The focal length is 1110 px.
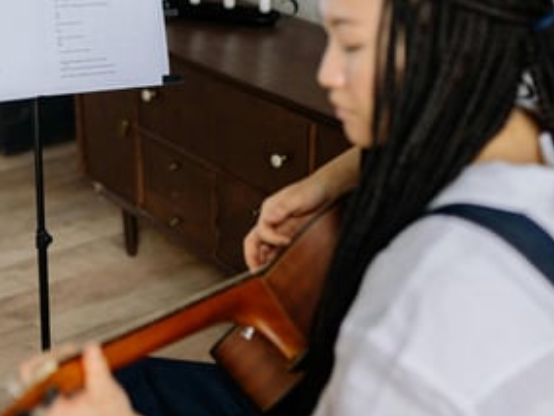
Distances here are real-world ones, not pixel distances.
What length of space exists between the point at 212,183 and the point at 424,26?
156cm

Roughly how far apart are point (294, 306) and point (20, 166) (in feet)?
7.71

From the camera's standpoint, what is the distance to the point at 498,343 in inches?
37.3

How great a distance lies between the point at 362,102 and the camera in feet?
3.52

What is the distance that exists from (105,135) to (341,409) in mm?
2011

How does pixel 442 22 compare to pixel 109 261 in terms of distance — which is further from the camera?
pixel 109 261

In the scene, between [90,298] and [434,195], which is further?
[90,298]

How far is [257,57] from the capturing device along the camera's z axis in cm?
245

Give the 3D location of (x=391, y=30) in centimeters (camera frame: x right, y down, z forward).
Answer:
(10, -16, 102)

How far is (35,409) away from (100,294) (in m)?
1.78

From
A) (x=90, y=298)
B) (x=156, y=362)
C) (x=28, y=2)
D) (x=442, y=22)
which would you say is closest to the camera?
(x=442, y=22)

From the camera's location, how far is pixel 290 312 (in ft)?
4.25

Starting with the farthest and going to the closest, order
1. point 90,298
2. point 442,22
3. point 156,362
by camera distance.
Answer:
point 90,298
point 156,362
point 442,22

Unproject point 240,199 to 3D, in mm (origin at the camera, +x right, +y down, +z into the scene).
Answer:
(-83, -20, 2470)

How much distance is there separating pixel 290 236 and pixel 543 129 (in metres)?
0.48

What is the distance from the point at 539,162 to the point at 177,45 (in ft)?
5.02

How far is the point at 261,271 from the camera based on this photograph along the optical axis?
1300mm

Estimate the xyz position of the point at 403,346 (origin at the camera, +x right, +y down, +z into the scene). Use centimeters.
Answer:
(10, 12, 94)

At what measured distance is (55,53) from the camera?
1777mm

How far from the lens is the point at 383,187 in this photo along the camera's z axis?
1.10 meters

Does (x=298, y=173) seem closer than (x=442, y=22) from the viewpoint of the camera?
No

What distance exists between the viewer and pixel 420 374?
93 cm

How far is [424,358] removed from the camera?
0.93 m
